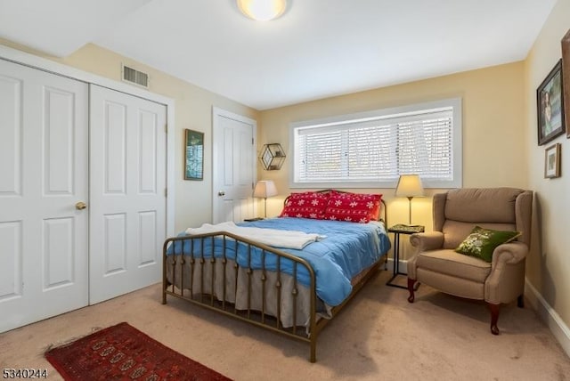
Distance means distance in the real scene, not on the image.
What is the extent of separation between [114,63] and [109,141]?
787mm

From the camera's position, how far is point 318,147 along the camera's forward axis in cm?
429

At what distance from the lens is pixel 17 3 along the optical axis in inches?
67.5

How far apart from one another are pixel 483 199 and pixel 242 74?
293cm

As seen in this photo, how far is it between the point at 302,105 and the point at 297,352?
351cm

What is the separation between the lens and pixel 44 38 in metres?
2.09

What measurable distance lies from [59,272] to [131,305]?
0.66 metres

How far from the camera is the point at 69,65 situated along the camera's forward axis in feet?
7.95

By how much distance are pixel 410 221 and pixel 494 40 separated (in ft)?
6.65

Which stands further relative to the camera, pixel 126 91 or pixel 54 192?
pixel 126 91

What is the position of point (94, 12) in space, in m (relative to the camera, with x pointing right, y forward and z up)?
(-1.27, 1.84, 1.19)

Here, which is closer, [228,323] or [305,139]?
[228,323]

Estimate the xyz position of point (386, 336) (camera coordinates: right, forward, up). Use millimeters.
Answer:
(750, 2020, -1077)

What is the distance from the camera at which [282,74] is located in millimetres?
3289

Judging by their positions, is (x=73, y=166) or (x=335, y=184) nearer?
(x=73, y=166)

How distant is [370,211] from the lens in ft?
11.1

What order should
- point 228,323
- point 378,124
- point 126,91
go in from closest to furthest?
point 228,323 < point 126,91 < point 378,124

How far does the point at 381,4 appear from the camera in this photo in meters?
2.04

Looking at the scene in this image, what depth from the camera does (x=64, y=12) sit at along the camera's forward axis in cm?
182

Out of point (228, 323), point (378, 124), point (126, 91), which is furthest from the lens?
point (378, 124)

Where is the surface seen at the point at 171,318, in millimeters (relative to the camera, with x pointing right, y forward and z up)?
(-951, 2299, -1070)

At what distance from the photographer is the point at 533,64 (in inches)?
104

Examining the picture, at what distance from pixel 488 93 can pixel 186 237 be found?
11.6ft
